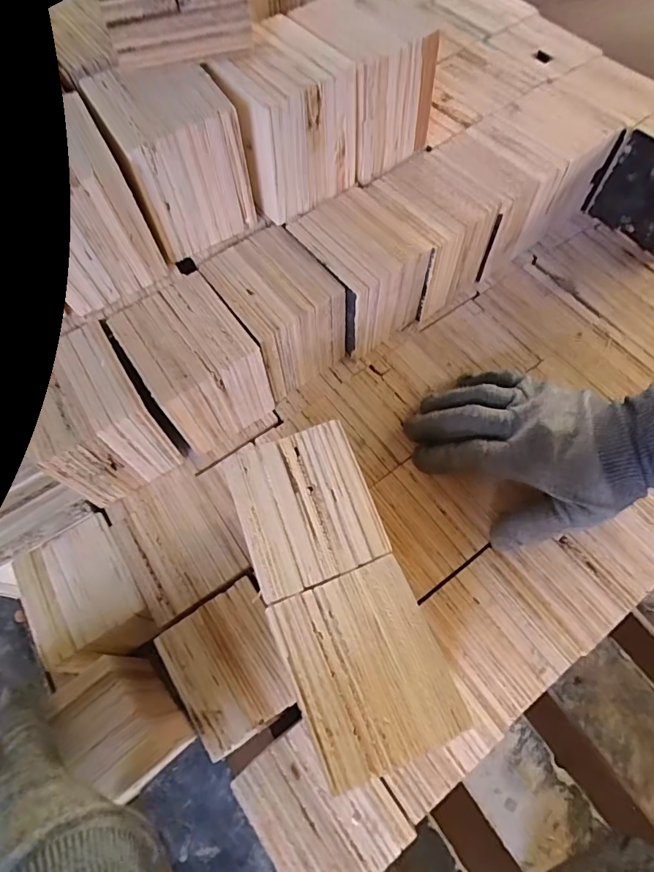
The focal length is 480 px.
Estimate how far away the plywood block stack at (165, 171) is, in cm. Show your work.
Opposite edges: (107, 70), (206, 258)
Actual span ≈ 15.5 cm
Span in the image = √((206 − 107)² + (258 − 70)²) = 212 px
Distance from the camera = focal length × actual span / span in the image = 480 × 15.5 / 212 = 35.1 cm
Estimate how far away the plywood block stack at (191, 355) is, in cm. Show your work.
Opposite edges: (154, 292), (247, 439)
Actual span ≈ 14.0 cm
Span in the image = √((247 − 154)² + (439 − 292)²) = 174 px
Distance from the camera = focal length × actual span / span in the image = 480 × 14.0 / 174 = 38.6 cm
